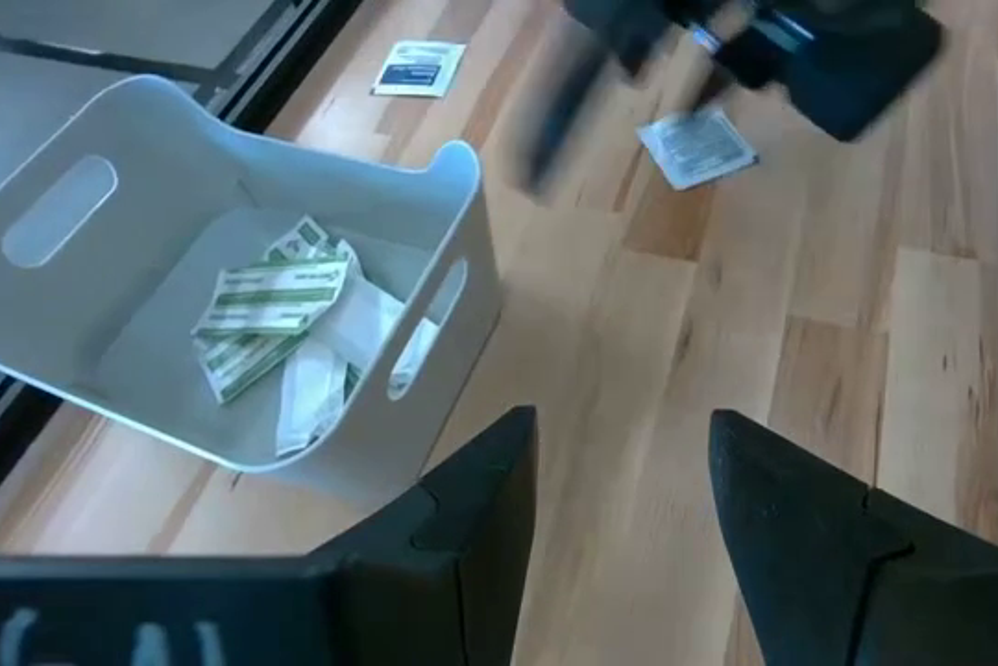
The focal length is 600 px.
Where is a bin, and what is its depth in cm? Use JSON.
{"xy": [117, 230], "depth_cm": 28.2}
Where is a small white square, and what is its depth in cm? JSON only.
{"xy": [695, 145], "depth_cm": 32.5}
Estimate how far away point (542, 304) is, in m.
0.28
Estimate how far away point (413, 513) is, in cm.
6.7
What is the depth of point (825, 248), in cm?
28.4
